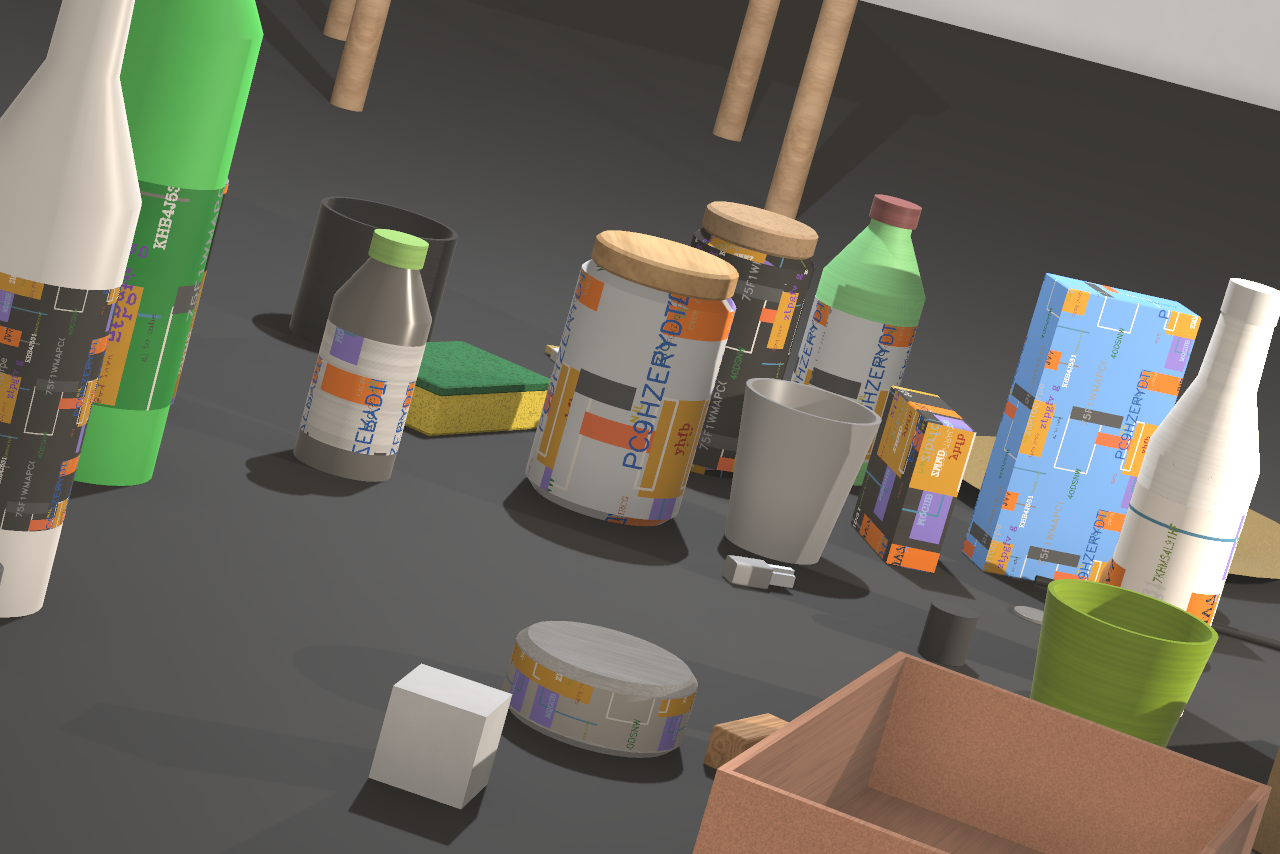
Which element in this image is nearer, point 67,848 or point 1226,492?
point 67,848

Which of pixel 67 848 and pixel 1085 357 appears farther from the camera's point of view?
pixel 1085 357

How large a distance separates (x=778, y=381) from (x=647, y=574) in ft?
0.62

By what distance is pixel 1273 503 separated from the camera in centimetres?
263.6

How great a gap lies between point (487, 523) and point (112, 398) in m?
0.24

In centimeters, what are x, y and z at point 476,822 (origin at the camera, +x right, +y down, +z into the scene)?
(-6.7, 16.2, 156.0)

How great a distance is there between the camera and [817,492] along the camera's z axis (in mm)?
2097

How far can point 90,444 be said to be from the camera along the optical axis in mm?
1881

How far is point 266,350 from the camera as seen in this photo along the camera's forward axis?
2263 millimetres

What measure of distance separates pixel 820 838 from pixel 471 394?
2.452 ft

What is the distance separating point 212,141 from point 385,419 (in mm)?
227

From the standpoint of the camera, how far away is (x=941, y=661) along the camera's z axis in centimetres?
199.3

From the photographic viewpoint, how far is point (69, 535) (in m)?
1.79

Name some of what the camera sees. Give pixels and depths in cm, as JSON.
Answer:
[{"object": "cap", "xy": [947, 633], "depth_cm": 198.9}, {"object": "box", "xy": [1077, 429], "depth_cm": 220.4}]

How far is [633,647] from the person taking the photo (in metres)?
1.74

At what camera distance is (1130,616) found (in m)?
1.86

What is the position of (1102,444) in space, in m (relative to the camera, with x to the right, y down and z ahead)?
(0.269, 0.010, 2.211)

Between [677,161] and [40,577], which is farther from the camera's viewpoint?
[677,161]
